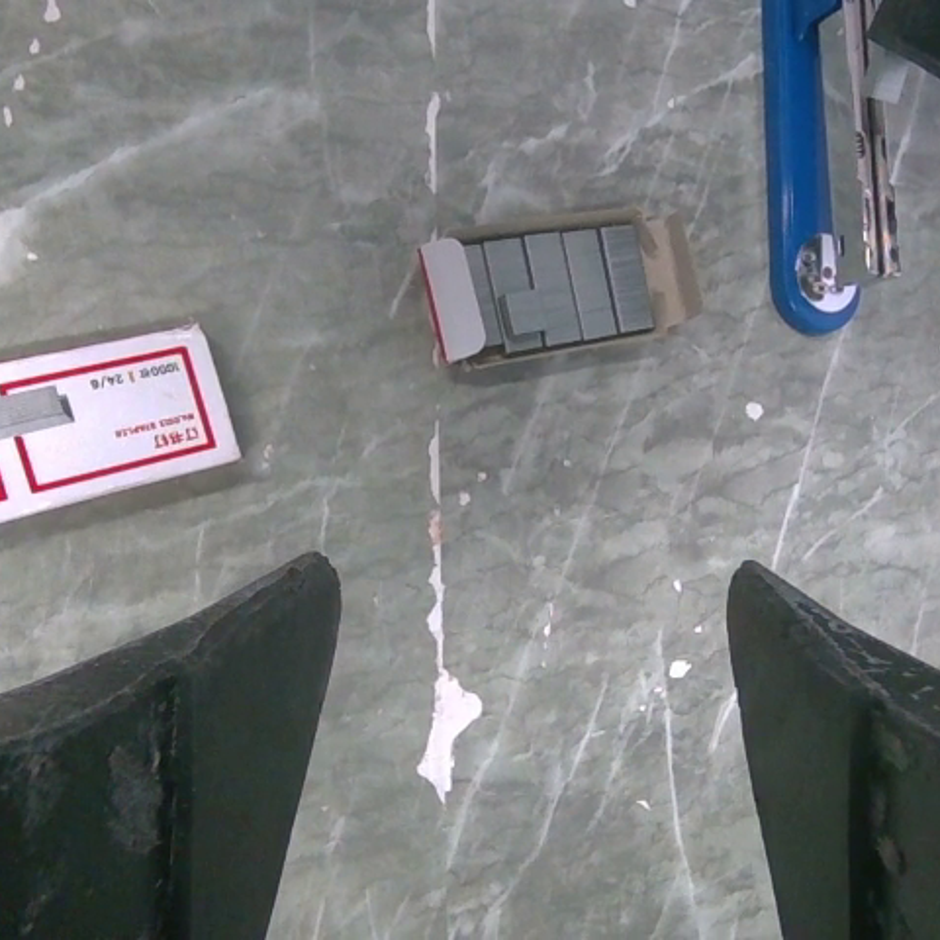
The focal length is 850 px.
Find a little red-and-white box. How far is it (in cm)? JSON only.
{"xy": [55, 429], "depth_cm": 20.2}
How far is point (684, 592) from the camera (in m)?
0.292
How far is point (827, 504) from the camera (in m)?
0.317
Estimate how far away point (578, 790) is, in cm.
27.5
